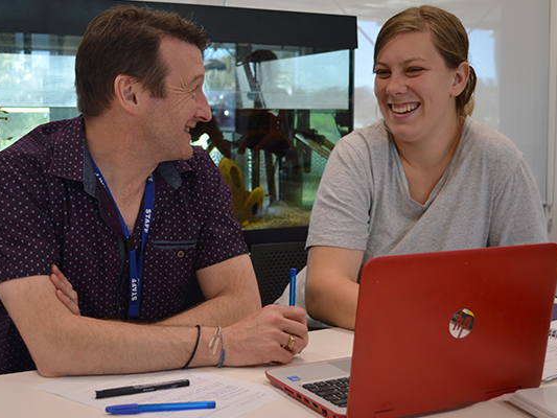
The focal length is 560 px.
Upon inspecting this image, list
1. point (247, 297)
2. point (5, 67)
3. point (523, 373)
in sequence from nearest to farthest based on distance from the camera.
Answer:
1. point (523, 373)
2. point (247, 297)
3. point (5, 67)

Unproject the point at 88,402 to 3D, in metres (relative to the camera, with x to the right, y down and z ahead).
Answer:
(-0.32, 0.32, 0.91)

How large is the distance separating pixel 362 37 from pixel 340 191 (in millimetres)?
2106

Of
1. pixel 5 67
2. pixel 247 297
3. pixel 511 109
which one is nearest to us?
pixel 247 297

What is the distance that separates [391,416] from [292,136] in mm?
2257

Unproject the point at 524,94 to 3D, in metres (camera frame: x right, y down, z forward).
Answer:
(1.72, -0.80, 3.93)

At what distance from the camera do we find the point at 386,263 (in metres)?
0.77

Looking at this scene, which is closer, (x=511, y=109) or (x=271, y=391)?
(x=271, y=391)

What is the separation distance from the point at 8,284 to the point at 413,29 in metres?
1.27

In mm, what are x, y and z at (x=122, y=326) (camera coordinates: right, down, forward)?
(-322, 243, 1141)

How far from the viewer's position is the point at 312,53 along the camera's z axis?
9.63 ft

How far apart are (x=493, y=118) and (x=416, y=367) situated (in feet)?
11.2

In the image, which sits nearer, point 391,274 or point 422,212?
point 391,274

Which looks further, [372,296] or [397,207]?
[397,207]

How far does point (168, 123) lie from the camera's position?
56.8 inches

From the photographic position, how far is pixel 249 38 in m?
2.59

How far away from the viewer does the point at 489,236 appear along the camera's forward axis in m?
1.73

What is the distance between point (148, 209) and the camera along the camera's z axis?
4.82 feet

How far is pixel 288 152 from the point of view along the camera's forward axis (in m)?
2.99

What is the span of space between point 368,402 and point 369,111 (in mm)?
2948

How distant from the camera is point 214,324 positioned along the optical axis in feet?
4.48

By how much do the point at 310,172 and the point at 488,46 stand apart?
1.71m

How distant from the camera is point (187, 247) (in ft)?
5.03
